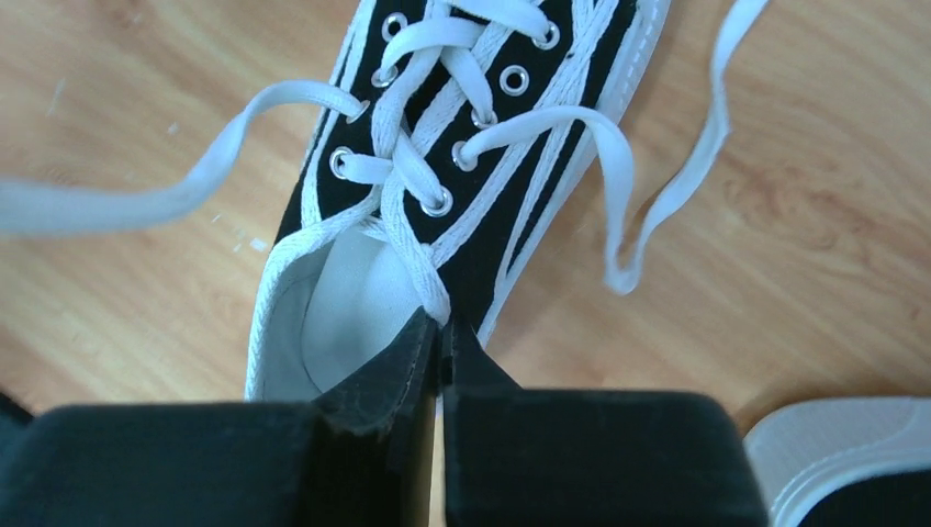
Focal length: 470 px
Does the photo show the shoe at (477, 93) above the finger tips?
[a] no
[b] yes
b
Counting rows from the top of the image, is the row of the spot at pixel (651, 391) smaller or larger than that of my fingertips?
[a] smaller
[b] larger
b
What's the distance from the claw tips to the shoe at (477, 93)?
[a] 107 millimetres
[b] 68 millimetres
b
